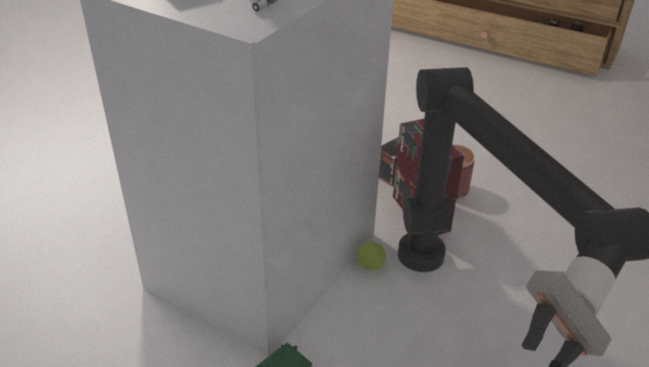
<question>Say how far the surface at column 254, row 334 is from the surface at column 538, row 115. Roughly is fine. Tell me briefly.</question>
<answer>Estimated: 1.1 m.</answer>
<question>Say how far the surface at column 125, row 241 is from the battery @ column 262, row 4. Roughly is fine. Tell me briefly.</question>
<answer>Estimated: 0.8 m.</answer>
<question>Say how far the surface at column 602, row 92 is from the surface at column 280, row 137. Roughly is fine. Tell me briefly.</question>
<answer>Estimated: 1.4 m.</answer>
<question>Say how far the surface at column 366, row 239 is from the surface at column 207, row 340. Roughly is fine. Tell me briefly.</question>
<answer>Estimated: 0.4 m.</answer>
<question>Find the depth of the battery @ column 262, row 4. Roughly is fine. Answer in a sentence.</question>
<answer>It's about 0.9 m away.</answer>
